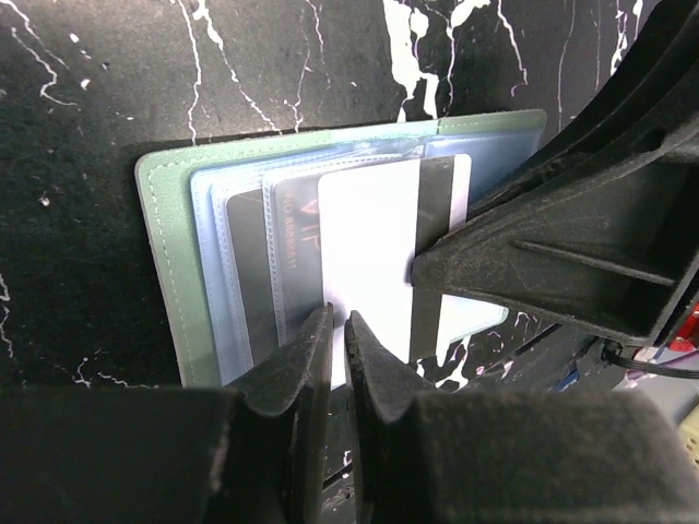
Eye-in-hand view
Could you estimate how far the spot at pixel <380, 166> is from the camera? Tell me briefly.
The distance from the camera to the spot at pixel <380, 166> is 13.7 centimeters.
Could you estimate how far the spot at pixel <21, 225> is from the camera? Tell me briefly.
The distance from the camera to the spot at pixel <21, 225> is 10.1 centimeters.
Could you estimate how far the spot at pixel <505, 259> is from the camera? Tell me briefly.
The distance from the camera to the spot at pixel <505, 259> is 14.3 centimeters.
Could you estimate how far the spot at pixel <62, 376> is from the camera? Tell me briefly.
The distance from the camera to the spot at pixel <62, 376> is 11.9 centimeters.
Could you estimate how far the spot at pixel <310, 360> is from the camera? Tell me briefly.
The distance from the camera to the spot at pixel <310, 360> is 9.6 centimeters.
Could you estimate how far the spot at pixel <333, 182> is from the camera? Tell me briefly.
The distance from the camera to the spot at pixel <333, 182> is 13.1 centimeters.
